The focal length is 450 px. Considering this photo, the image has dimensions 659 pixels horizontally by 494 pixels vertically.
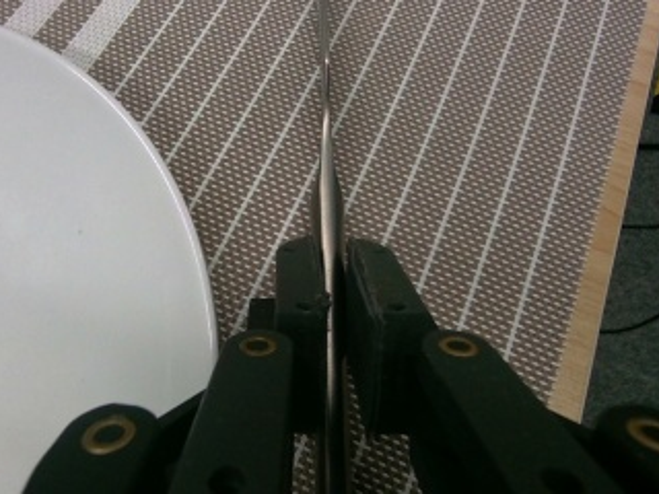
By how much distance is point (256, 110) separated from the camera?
13.0 centimetres

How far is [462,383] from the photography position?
0.065 metres

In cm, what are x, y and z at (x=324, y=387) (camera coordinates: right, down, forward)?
(-0.1, 2.6, 8.2)

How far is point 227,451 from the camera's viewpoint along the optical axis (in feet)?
0.169

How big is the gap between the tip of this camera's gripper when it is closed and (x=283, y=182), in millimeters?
31

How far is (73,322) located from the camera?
0.099 meters

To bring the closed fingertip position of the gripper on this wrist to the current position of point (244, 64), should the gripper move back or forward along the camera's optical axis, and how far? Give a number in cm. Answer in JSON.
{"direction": "forward", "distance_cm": 2.2}

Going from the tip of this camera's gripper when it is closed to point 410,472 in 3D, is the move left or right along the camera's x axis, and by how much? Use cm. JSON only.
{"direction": "right", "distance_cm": 1.9}

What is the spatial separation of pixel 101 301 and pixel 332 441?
61 millimetres

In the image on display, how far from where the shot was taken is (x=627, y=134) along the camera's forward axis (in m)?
0.140

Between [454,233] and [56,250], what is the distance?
10.2 centimetres

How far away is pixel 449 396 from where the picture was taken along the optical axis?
0.064m

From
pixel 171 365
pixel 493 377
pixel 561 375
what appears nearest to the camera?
pixel 493 377

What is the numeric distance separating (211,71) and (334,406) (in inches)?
4.04

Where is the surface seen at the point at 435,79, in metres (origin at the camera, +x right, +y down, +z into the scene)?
(0.032, -0.051, 0.140)

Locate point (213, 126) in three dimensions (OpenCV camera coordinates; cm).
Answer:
(-3.4, -3.5, 12.6)

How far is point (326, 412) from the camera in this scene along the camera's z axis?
0.277 feet

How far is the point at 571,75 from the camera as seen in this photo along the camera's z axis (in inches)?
5.72

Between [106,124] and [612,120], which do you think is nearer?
[106,124]

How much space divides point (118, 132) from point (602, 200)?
13.1cm

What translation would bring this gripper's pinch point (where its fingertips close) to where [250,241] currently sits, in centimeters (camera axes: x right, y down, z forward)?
(-2.0, -1.0, 0.4)

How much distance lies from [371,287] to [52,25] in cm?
13.1

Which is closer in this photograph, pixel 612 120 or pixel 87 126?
pixel 87 126

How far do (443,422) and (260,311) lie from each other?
0.039 m

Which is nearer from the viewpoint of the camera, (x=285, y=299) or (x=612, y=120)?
(x=285, y=299)

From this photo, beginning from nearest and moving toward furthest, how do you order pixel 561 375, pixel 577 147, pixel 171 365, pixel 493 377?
pixel 493 377 < pixel 171 365 < pixel 561 375 < pixel 577 147

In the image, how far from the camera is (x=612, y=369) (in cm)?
73.9
